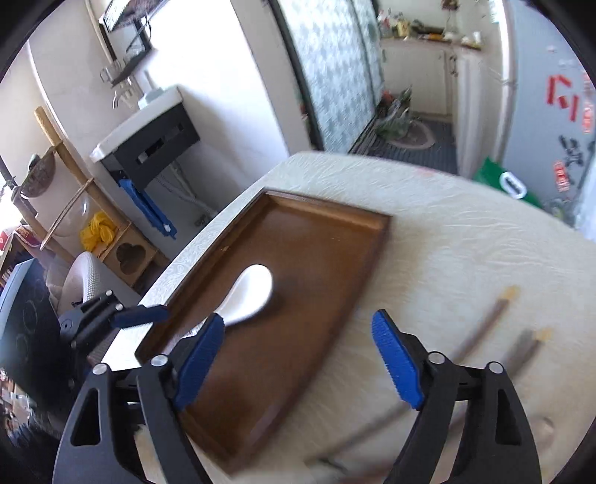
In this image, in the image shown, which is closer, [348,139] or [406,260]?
[406,260]

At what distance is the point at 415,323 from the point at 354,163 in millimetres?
261

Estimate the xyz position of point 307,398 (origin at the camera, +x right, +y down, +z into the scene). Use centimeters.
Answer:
(0.8, 12.1, 16.0)

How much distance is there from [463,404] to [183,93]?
100.6cm

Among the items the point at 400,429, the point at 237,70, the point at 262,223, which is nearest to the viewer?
the point at 400,429

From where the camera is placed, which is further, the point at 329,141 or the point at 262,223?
the point at 329,141

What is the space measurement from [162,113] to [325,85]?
675 mm

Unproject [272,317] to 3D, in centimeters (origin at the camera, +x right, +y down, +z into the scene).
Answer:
(-2.4, 6.3, 21.0)

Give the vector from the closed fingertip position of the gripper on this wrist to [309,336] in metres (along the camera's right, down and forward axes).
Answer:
(0.009, 0.037, 0.060)

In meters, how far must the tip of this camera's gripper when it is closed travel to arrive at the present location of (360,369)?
0.09

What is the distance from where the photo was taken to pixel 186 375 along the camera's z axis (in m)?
0.07

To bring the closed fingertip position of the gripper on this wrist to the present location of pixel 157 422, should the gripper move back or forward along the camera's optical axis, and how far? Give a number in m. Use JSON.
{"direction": "back", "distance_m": 0.088}

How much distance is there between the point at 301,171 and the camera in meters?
0.36

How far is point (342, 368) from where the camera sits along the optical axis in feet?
0.56

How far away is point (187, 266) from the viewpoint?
29.7cm

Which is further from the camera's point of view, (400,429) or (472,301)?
(472,301)

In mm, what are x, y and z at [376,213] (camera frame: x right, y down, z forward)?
(81, -39, 224)

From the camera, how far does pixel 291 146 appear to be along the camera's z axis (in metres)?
0.66

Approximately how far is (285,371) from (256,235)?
16.5cm

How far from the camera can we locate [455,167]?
1.06m

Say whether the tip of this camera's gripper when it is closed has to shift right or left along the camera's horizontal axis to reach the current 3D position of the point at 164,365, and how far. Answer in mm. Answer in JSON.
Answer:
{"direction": "left", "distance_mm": 49}

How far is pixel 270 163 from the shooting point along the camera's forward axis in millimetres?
732

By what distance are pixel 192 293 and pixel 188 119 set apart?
2.571 feet

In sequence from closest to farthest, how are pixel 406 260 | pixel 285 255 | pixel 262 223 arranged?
pixel 406 260, pixel 285 255, pixel 262 223

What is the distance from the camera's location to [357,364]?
0.17m

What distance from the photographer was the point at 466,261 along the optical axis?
0.19m

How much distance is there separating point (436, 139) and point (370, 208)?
1.57m
